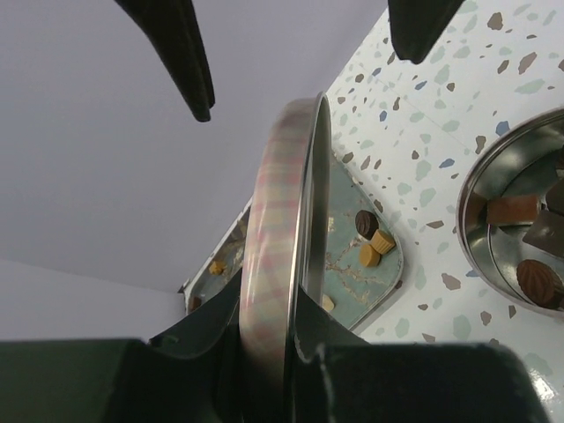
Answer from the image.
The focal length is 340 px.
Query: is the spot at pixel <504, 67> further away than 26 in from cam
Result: no
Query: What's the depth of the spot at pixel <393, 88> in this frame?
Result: 17.4 in
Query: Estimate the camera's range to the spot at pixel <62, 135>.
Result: 20.6 in
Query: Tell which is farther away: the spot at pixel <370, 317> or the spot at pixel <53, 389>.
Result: the spot at pixel <370, 317>
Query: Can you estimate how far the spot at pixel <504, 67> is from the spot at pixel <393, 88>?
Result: 5.4 in
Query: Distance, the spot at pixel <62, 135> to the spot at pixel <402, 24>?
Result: 22.7 in
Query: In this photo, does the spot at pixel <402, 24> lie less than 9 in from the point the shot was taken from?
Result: yes
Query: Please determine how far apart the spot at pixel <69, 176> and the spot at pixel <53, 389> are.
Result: 25.4 in
